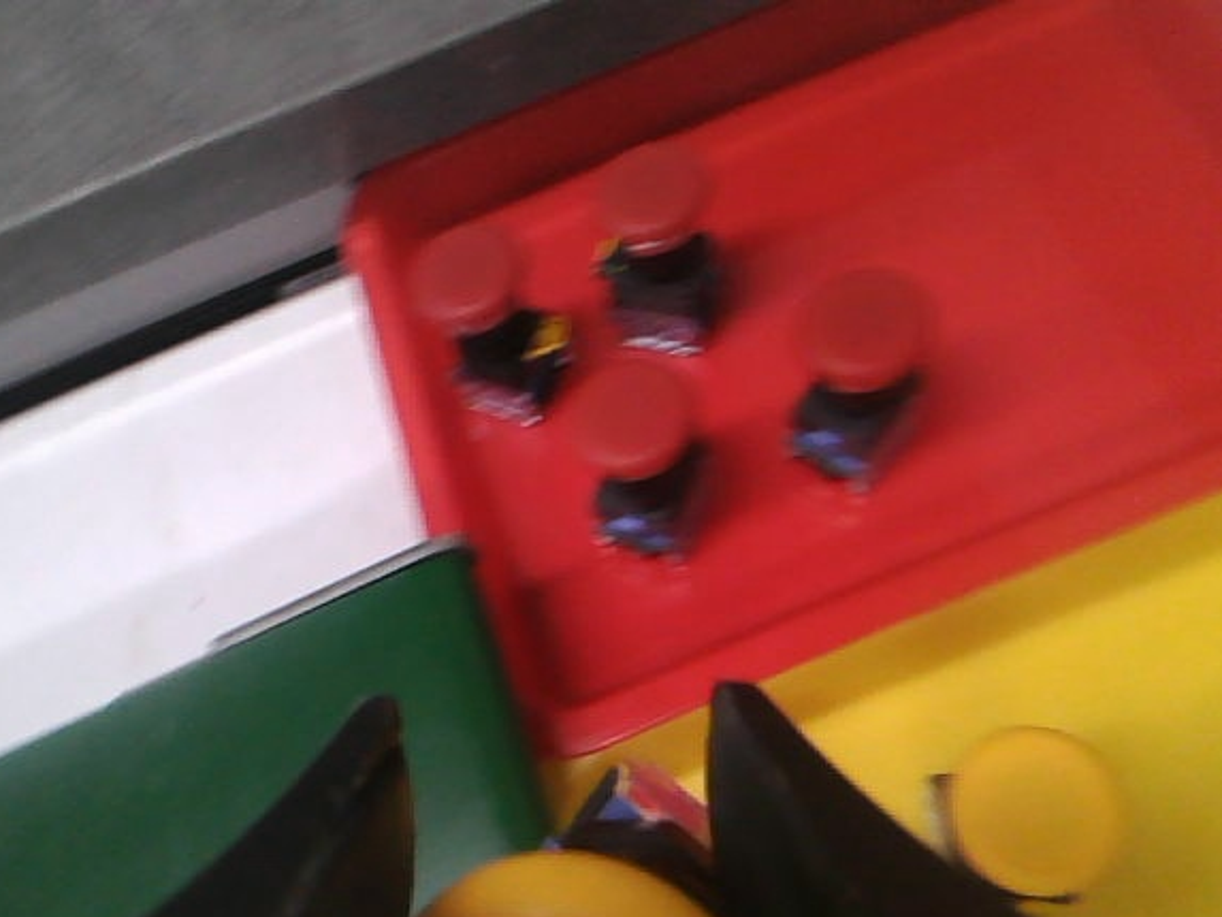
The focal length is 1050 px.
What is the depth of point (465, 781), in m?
0.279
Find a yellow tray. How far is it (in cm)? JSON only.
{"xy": [1105, 645], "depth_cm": 32.3}
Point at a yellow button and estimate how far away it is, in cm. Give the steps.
Pixel: (1035, 809)
Endpoints: (1035, 728), (1035, 896)
Apparent size = 896 - 728 = 168 px
Actual size ≈ 3.7 cm
Depth = focal length * actual size / apparent size = 1050 * 3.7 / 168 = 23.1 cm
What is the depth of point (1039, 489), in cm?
34.7
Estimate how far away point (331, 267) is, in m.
0.452
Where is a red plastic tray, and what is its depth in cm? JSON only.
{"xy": [1031, 158], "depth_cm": 40.0}
